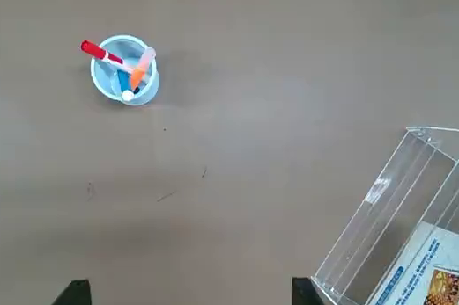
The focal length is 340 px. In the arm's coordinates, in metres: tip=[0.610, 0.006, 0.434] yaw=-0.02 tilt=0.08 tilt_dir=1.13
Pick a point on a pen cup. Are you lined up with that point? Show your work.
Pen cup: pixel (125, 68)
Going straight down, the gripper lands at: (201, 183)
Gap right in the image ≈ -0.107 m
Gap up in the image ≈ 0.178 m
Image right, in the arm's axes = (cos(yaw), sin(yaw)) = (cos(-0.02), sin(-0.02)) = (1.000, -0.020)
Image up, in the arm's axes = (-sin(yaw), cos(yaw)) = (0.020, 1.000)
Move = gap right * image right + gap up * image up = -0.107 * (1.000, -0.020) + 0.178 * (0.020, 1.000) = (-0.103, 0.180) m
Goal = tip + move = (0.610, 0.006) + (-0.103, 0.180) = (0.507, 0.186) m
Length of the move = sqrt((-0.103)^2 + 0.180^2) = 0.207 m
Lined up (within 0.02 m)? 0.207 >= 0.02, so no
